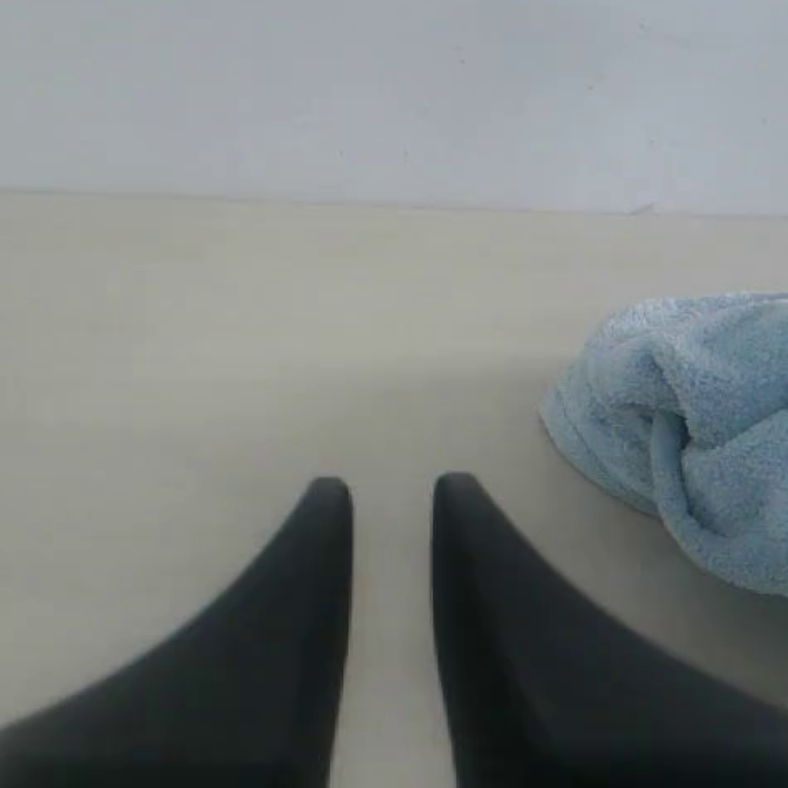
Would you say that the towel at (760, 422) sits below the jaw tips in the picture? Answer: No.
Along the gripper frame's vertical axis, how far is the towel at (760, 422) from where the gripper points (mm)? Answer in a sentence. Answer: In the end effector's frame, the vertical correction needed to align with the towel at (760, 422) is 76 mm down.
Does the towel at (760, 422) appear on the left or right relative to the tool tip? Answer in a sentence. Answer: Relative to my fingers, the towel at (760, 422) is on my right.
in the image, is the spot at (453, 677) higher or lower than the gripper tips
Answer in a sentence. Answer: The spot at (453, 677) is lower in the image.
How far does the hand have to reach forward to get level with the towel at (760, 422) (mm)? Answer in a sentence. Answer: Measured along the approach axis, the fingertips are short of the towel at (760, 422) by 211 mm.
